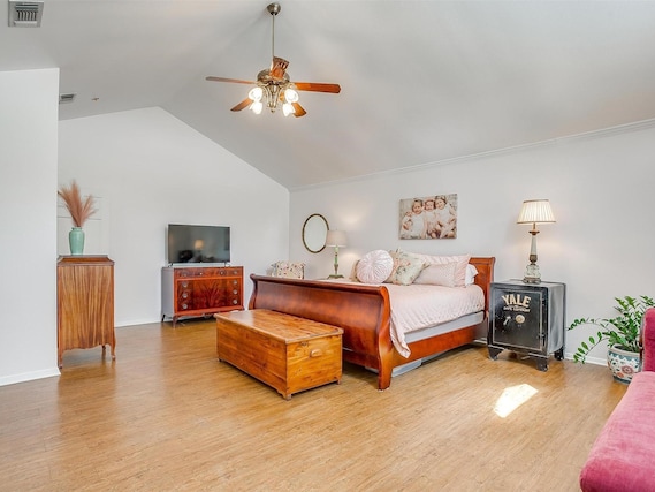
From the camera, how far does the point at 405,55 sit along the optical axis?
3.54 metres

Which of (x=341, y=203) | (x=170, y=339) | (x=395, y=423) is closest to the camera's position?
(x=395, y=423)

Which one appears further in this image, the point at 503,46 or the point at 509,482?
the point at 503,46

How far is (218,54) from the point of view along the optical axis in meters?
4.12

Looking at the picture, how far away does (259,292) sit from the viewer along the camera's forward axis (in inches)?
176

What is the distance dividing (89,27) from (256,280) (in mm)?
2825

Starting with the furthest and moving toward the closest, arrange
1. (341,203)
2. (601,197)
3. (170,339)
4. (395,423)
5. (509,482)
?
1. (341,203)
2. (170,339)
3. (601,197)
4. (395,423)
5. (509,482)

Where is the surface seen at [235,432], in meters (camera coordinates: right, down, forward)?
(-0.58, 1.17, 2.32)

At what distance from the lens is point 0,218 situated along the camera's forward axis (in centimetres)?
300

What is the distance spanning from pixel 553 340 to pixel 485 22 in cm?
293

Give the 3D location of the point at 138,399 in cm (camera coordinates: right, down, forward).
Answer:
(-144, 117, 279)

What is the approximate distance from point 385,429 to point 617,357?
2.28 m

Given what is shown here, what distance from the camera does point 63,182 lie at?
4.95 m

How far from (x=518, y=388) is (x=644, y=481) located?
2213mm

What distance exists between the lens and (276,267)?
673 cm

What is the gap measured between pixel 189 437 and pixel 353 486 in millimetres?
1060

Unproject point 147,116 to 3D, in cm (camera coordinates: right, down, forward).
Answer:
(-279, -200, 569)

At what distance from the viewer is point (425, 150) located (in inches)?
193

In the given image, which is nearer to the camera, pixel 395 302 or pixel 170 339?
pixel 395 302

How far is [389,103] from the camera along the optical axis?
168 inches

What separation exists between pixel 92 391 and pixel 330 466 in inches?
83.4

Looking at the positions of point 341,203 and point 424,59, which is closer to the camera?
point 424,59

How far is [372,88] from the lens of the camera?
4.10 meters
